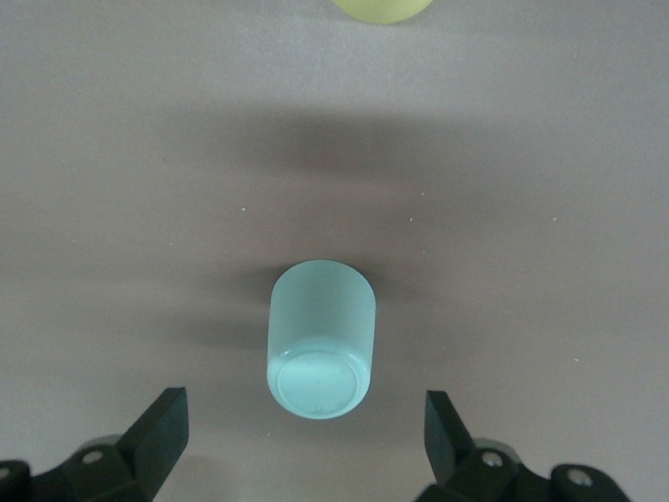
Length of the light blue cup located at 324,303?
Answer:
101 mm, roughly.
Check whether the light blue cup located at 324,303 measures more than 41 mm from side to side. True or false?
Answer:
True
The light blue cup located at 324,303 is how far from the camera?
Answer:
It's 240 mm away.
